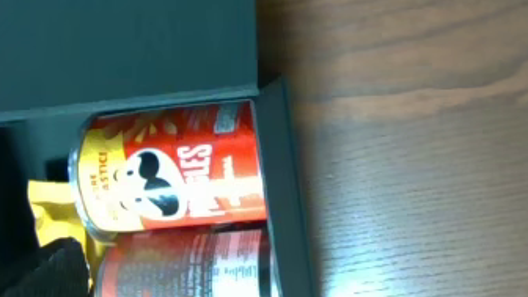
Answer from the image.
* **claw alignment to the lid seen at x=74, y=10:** left: 5.1 inches / up: 0.0 inches
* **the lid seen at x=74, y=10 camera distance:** 10.2 inches
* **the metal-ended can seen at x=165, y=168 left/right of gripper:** left
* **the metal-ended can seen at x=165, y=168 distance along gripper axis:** 5.7 inches
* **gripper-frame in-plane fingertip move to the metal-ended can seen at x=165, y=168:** left: 3.2 inches / down: 2.8 inches
